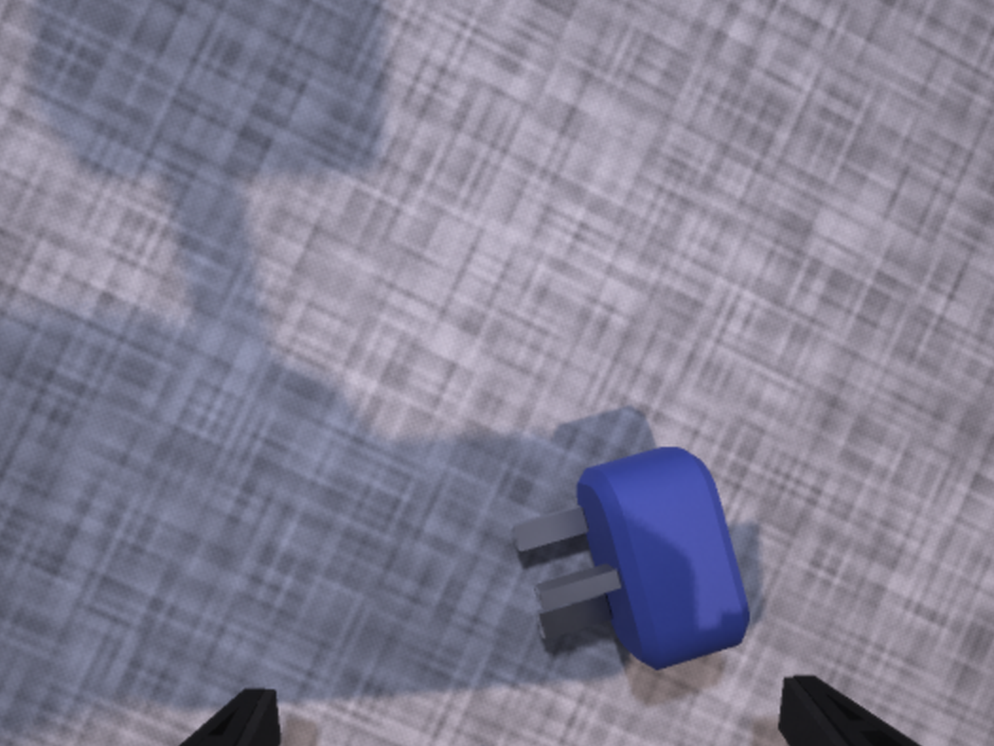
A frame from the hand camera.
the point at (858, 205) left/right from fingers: right: 89 millimeters
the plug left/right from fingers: right: 24 millimeters
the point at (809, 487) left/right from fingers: right: 76 millimeters
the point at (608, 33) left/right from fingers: right: 23 millimeters
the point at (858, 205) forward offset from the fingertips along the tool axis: 60 millimeters
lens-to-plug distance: 138 millimeters
